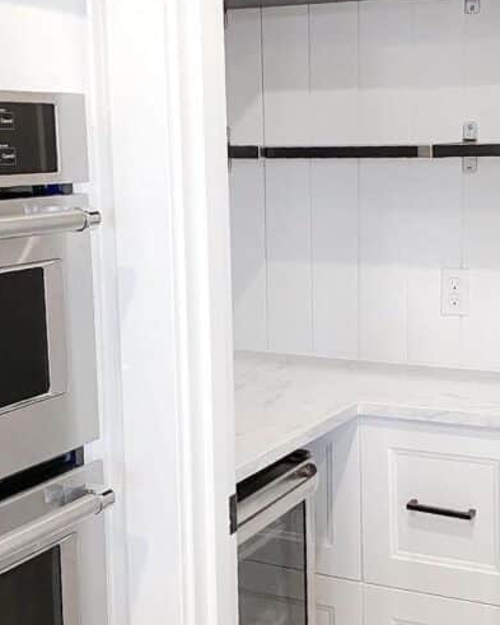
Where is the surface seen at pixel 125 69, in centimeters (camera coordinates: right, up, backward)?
(-16, 30, -130)

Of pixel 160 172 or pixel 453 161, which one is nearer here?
pixel 160 172

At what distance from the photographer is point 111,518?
1.39 meters

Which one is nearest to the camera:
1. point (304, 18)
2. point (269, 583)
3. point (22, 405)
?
point (22, 405)

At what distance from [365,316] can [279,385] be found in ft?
1.11

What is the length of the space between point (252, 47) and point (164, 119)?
1.54 metres

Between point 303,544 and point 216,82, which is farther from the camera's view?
point 303,544

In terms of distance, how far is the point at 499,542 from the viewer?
228 centimetres

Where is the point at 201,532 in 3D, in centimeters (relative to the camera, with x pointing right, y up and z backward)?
(-6, -29, -139)

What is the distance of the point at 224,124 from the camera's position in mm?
1362

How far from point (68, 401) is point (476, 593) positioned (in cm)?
137

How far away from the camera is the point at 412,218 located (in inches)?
103

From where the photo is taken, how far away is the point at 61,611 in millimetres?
1294

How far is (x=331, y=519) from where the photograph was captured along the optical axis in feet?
8.09

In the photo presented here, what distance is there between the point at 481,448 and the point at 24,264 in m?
1.36

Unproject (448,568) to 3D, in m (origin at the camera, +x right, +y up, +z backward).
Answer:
(0.45, -0.57, -2.34)

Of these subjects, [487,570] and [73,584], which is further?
[487,570]

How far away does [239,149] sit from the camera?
2604 mm

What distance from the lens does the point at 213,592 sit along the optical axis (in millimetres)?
1405

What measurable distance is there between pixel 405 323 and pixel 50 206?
1.59m

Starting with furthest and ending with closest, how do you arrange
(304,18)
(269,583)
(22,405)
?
(304,18)
(269,583)
(22,405)

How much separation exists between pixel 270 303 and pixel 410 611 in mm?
905

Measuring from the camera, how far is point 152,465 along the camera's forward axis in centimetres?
137
